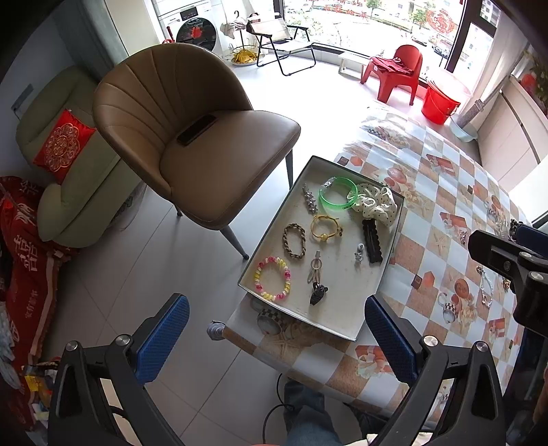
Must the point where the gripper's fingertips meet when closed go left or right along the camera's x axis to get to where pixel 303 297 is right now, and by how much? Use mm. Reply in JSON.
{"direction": "right", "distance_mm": 45}

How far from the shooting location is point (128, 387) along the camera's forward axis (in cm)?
4.2

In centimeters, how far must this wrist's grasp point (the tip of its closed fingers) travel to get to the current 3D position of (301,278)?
22.9

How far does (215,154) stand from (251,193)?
185 millimetres

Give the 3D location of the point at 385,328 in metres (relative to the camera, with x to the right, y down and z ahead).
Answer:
(0.051, 0.044, 0.083)

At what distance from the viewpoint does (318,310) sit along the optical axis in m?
0.332

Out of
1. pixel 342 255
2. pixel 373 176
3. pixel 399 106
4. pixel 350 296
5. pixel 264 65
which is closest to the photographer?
pixel 350 296

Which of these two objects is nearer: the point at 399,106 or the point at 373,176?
the point at 373,176

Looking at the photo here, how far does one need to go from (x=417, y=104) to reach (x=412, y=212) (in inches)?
70.73

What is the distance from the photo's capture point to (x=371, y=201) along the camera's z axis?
1.189 feet

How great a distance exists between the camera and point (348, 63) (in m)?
1.443

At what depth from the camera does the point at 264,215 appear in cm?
104.5

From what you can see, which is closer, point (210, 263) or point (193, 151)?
point (193, 151)

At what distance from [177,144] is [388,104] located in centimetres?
162.7

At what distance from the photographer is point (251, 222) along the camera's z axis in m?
1.036

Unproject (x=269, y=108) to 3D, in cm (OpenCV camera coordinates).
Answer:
(-5.0, -92.7, 135.6)

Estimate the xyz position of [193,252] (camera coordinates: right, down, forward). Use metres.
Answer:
(-0.413, 0.088, 0.997)

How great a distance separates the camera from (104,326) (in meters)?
0.862

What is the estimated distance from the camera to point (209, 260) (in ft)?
3.206

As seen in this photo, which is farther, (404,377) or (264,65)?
(264,65)

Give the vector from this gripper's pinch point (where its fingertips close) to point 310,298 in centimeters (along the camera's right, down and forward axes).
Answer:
(5.6, 7.0, 20.2)

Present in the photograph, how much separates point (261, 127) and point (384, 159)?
1.407 ft

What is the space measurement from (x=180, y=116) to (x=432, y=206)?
89.7cm

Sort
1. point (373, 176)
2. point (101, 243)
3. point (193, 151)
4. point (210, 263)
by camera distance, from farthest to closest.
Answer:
point (101, 243) → point (210, 263) → point (193, 151) → point (373, 176)

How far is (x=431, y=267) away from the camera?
342 mm

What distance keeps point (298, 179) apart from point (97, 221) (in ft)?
3.867

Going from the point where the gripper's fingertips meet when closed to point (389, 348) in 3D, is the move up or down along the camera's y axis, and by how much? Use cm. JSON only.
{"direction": "down", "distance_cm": 1.8}
